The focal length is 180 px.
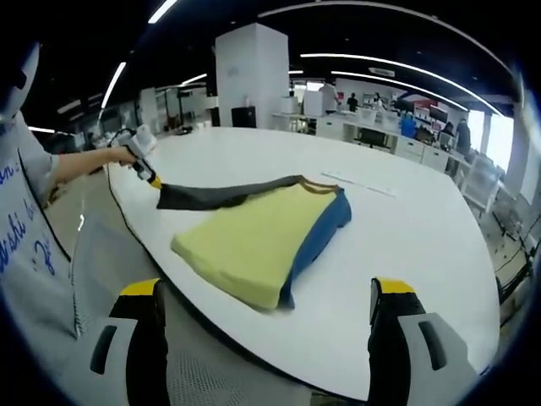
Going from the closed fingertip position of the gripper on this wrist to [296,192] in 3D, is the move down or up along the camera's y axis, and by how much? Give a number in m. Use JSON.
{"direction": "up", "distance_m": 0.087}

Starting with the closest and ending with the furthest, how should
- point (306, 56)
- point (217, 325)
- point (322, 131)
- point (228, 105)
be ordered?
1. point (217, 325)
2. point (322, 131)
3. point (228, 105)
4. point (306, 56)

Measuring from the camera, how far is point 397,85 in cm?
410.6

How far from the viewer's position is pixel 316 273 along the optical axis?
28.8 cm

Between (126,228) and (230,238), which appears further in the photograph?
(126,228)

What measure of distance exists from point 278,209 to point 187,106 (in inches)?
273.30

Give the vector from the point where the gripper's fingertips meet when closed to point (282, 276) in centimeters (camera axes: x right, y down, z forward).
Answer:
(1.2, 5.1, 12.0)

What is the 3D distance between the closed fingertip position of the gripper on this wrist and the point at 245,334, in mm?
154

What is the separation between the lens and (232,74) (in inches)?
102.31

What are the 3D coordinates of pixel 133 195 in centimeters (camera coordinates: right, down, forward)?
(-51.0, -2.9, 54.9)

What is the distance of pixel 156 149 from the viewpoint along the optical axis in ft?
3.79

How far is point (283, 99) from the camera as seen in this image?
96.81 inches

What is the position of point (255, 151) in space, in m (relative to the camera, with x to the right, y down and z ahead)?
(-0.056, -0.256, 0.863)

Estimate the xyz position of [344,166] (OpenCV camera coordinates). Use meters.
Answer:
(0.329, -0.158, 0.699)

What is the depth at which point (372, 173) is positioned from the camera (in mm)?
635

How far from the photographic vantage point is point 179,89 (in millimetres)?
5019

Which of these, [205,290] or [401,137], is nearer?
[205,290]

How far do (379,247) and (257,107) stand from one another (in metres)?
2.99

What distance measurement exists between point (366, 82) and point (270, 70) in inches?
186.87

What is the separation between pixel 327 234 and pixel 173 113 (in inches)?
275.86

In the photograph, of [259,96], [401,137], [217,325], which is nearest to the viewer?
[217,325]

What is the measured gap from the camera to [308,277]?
28.4 cm

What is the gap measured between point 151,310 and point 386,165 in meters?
0.96

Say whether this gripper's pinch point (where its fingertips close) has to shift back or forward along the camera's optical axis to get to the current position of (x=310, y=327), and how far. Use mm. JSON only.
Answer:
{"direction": "forward", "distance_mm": 78}

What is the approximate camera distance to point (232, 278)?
26.6cm

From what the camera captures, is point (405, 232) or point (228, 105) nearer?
point (405, 232)

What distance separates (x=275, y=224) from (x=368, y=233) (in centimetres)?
21.9
